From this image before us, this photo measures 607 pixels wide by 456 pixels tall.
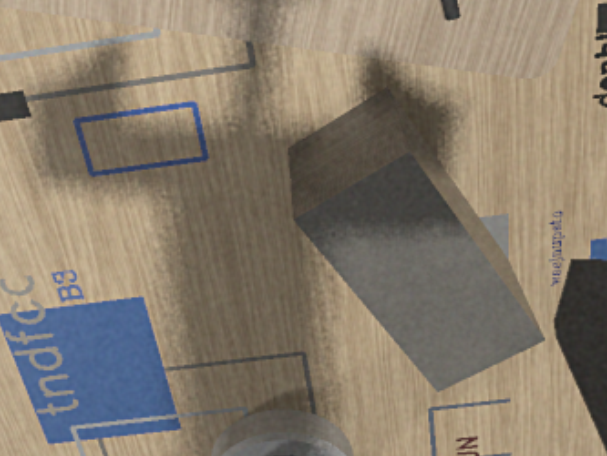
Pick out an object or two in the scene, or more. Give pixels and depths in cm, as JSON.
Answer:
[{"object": "block", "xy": [409, 243], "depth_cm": 35.0}]

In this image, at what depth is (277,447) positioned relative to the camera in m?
0.48

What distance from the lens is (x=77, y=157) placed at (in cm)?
38.8

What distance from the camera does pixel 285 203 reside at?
0.41 meters

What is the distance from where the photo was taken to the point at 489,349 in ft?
1.27

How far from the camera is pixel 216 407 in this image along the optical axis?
492 millimetres
